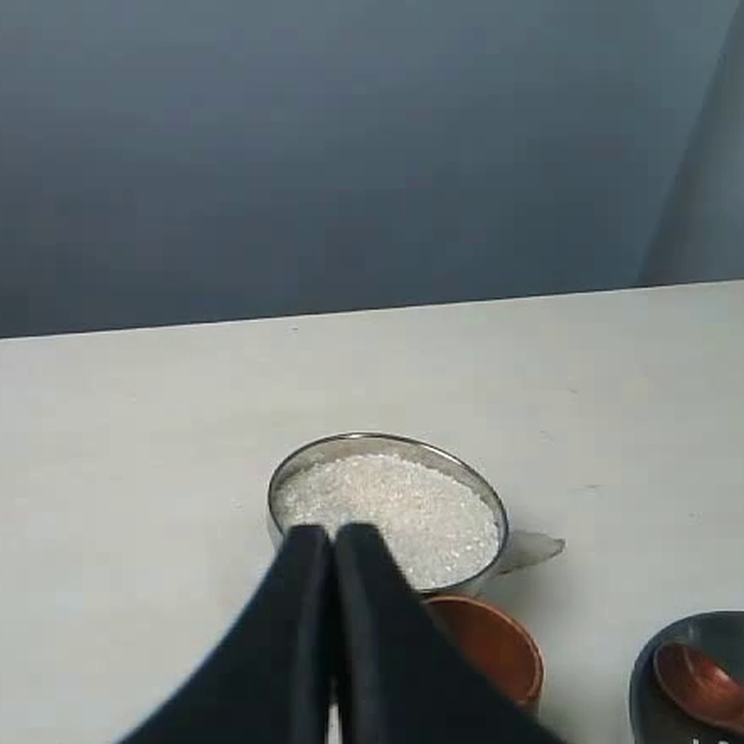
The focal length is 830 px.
how much sideways and how much vertical for the gripper to target the wooden spoon at pixel 733,706
A. 22.2 cm to the left and 26.1 cm up B. 22.2 cm to the left and 26.1 cm down C. 22.2 cm to the right and 26.1 cm up D. 22.2 cm to the right and 26.1 cm down
Answer: D
how much sideways and how much vertical for the gripper to target the brown wooden cup at pixel 490,650
A. 8.0 cm to the right and 19.9 cm down B. 8.0 cm to the right and 19.9 cm up C. 8.0 cm to the left and 19.9 cm up D. 8.0 cm to the left and 19.9 cm down
Answer: A
left or right for the steel bowl at pixel 387,510
A. right B. left
Answer: A
How far must the end effector move forward until its tips are level with the steel bowl at pixel 387,510?
A. 16.0 cm B. 23.4 cm C. 34.1 cm
Answer: C
